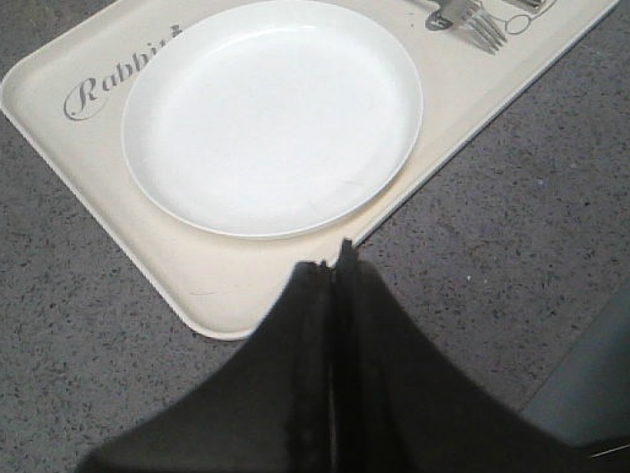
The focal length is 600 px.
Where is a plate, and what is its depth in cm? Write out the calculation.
Position in the image: (275, 117)
Endpoints: (123, 118), (421, 118)
Span in the image = 421 - 123 = 298 px
True span: about 18.2 cm
Depth = focal length * true span / span in the image = 600 * 18.2 / 298 = 36.6 cm
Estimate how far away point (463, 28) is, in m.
0.416
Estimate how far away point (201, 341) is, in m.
0.310
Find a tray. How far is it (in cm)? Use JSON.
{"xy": [61, 97], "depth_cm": 41.2}
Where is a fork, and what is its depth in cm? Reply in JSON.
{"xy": [460, 11], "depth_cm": 42.4}
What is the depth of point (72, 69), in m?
0.427
